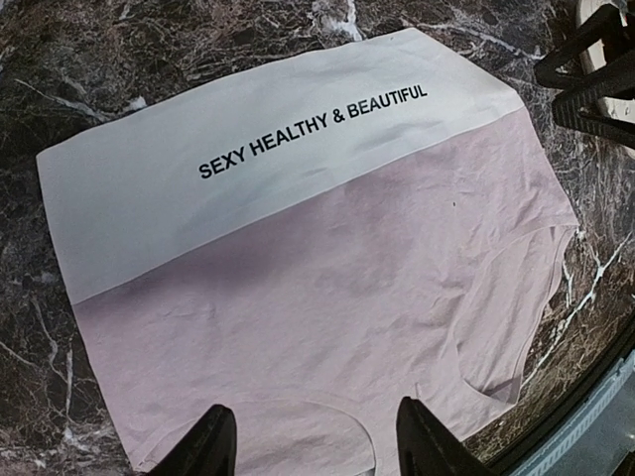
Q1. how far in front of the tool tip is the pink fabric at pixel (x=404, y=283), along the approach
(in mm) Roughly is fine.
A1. 101mm.

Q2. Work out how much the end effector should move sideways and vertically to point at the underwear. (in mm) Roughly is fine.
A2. Right: 2mm, up: 17mm.

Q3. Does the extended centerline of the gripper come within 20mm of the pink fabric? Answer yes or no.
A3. No.

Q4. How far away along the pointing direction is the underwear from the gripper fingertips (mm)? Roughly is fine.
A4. 96mm.

